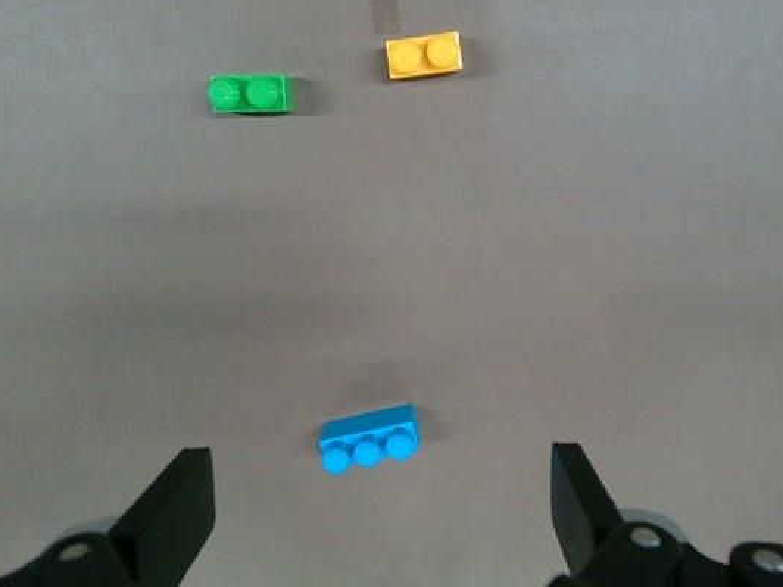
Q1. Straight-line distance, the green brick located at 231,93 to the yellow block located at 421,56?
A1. 16.2 cm.

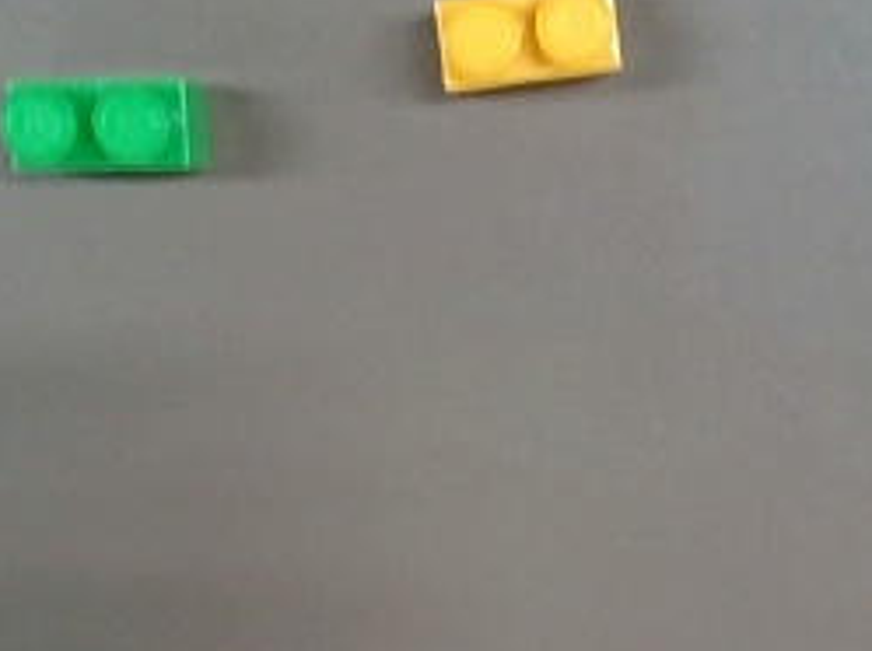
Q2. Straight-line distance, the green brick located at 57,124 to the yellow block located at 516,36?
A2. 15.9 cm.

